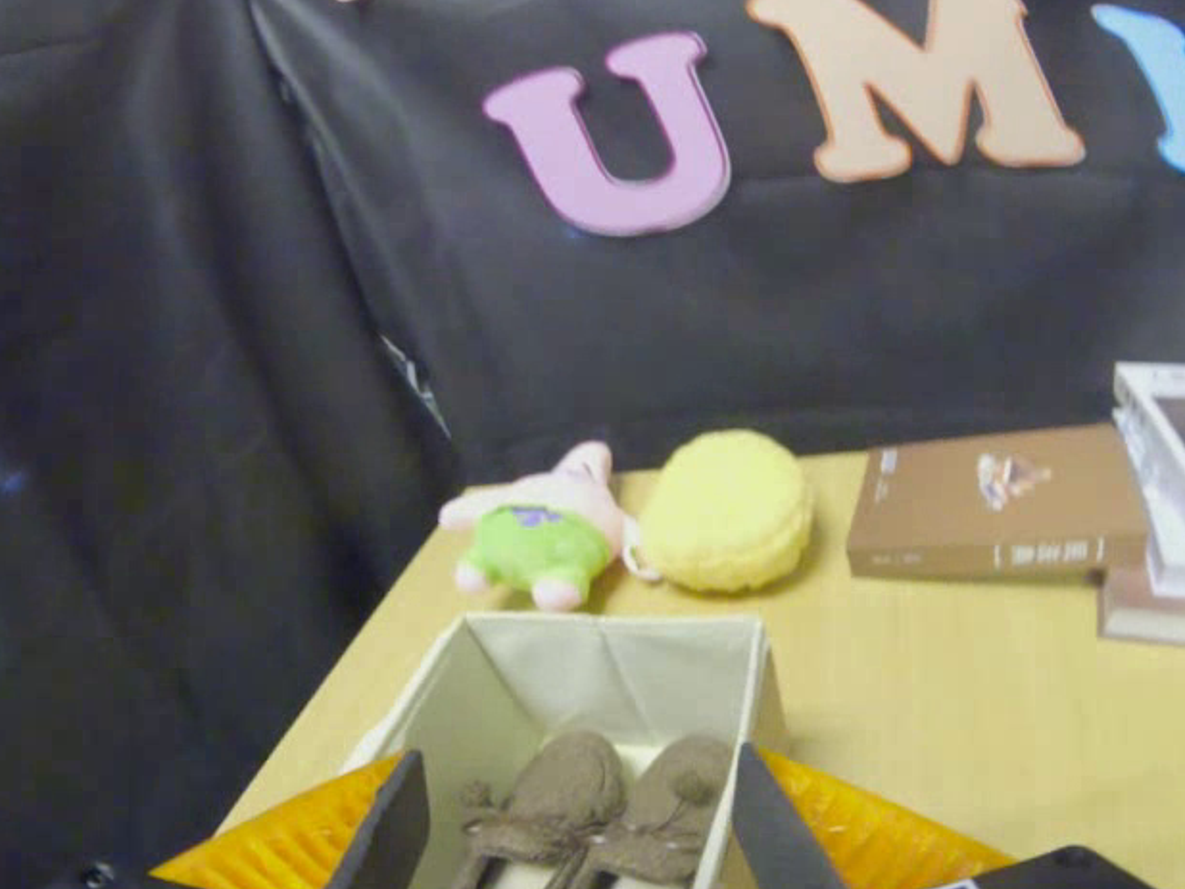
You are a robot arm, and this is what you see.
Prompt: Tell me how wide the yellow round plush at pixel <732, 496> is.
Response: 15.0 cm

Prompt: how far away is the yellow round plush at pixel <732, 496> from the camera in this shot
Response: 53.5 cm

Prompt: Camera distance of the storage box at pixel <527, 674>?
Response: 41.0 cm

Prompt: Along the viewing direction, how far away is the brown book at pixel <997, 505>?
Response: 46.5 cm

